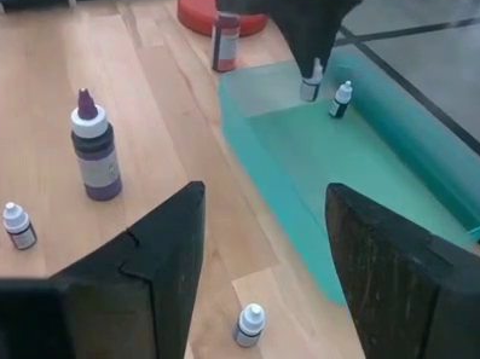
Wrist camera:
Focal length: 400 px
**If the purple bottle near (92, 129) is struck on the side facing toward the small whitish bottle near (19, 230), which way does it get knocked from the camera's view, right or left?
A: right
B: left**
A

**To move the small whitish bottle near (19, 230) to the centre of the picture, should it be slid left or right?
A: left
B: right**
B

